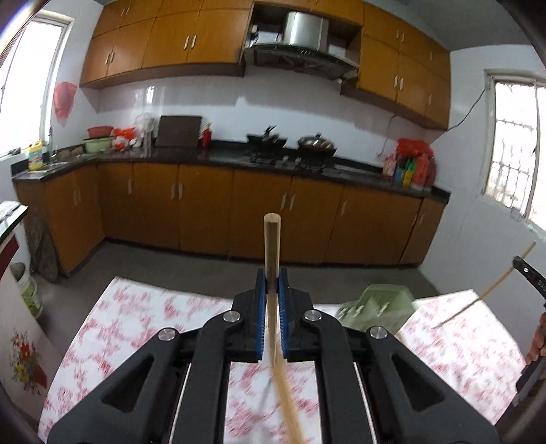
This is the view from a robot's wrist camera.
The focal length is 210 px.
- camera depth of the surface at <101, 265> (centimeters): 121.4
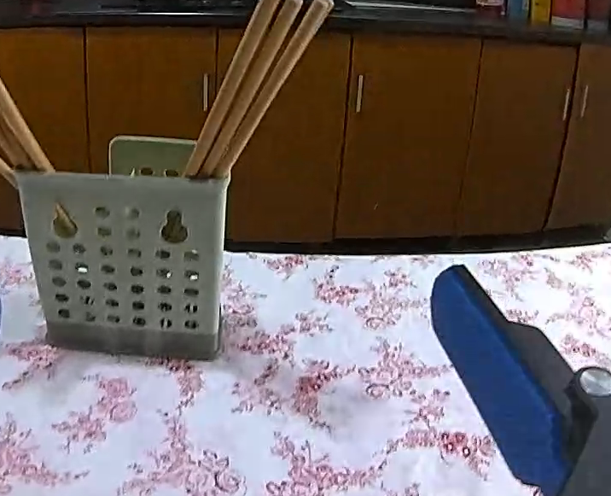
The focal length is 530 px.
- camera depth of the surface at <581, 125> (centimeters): 163.9
